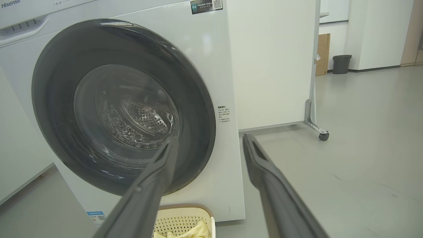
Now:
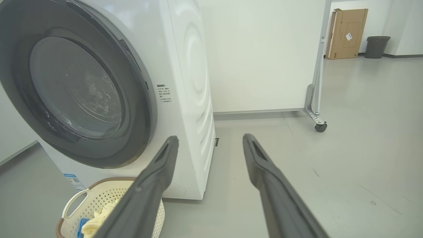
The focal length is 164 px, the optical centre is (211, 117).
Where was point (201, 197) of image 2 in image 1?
[244, 216]
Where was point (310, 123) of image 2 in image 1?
[313, 133]
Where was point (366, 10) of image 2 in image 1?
[329, 34]
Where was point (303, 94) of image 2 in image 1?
[302, 108]
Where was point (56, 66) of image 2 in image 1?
[102, 94]
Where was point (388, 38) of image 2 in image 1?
[350, 56]
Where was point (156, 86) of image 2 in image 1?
[216, 107]
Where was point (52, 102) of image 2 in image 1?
[91, 133]
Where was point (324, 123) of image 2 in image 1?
[327, 132]
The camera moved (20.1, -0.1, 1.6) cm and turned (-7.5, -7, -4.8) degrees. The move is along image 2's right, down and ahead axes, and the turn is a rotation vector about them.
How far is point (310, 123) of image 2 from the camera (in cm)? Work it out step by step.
In image 1: (313, 133)
Lens distortion: small
Without the rotation = (313, 133) rotated by (7.5, 7, 4.8) degrees = (341, 122)
Parallax in x = 341 - 310 = 31 px
Pixels from centre = 341 - 211 = 130 px
Depth = (focal length * move right - pixels from centre * move ahead) / parallax = (164 * 20.1 - 130 * 1.6) / 31 = (3296.4 - 208) / 31 = 3088.4 / 31 = 99.6 cm
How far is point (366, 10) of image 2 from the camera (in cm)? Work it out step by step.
In image 1: (329, 34)
Lens distortion: too large to triangulate
Estimated depth: about 242.1 cm
